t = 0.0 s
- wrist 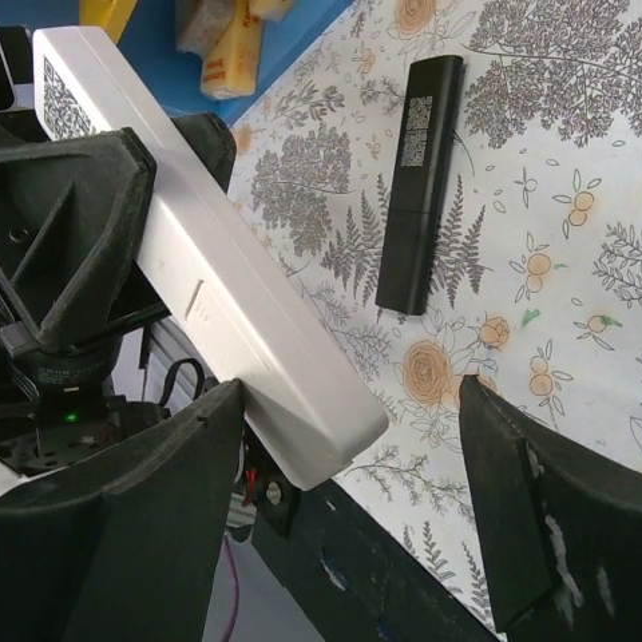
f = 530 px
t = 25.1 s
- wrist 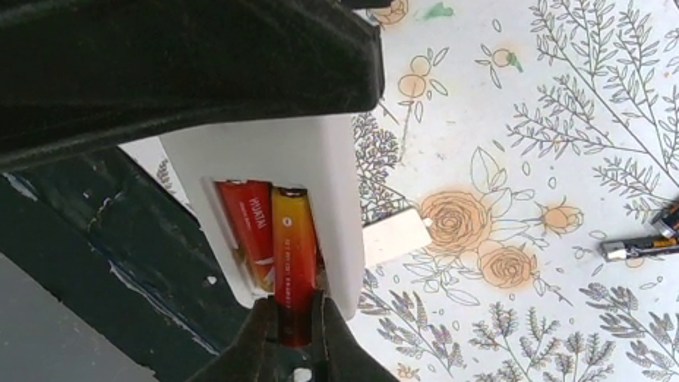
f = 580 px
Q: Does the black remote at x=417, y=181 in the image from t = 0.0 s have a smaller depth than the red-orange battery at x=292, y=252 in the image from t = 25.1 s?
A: no
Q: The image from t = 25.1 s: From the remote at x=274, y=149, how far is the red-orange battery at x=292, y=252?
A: 1.2 in
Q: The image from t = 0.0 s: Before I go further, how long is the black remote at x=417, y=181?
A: 5.9 in
